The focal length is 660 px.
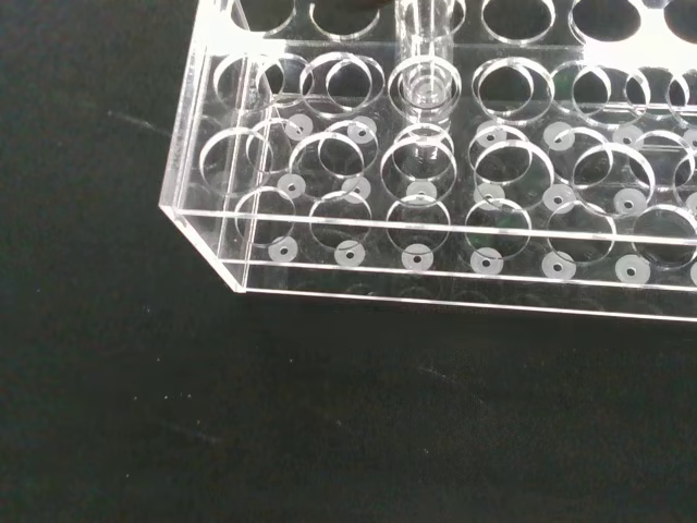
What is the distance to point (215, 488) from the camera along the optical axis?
216 millimetres

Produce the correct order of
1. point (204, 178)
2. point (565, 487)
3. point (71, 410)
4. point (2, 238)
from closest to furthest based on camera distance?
point (204, 178) < point (565, 487) < point (71, 410) < point (2, 238)

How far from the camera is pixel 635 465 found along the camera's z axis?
209mm

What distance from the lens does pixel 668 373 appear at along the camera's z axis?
21.7 cm

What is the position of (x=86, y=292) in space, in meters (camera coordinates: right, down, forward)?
(-0.096, 0.011, 0.243)

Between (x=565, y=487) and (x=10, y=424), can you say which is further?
(x=10, y=424)

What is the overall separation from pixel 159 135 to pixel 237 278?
0.247ft

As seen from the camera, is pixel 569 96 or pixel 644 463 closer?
pixel 569 96

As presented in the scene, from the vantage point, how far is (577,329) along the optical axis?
224 millimetres

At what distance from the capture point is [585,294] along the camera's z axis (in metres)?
0.227

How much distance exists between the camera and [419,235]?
0.235 meters

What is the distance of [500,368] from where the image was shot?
0.729 feet

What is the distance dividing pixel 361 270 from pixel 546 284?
64 millimetres

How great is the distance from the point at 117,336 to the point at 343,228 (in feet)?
0.291

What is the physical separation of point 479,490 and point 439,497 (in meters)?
0.013

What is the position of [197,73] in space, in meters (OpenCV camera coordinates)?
(-0.042, -0.051, 0.181)

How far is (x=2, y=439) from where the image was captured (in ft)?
0.747

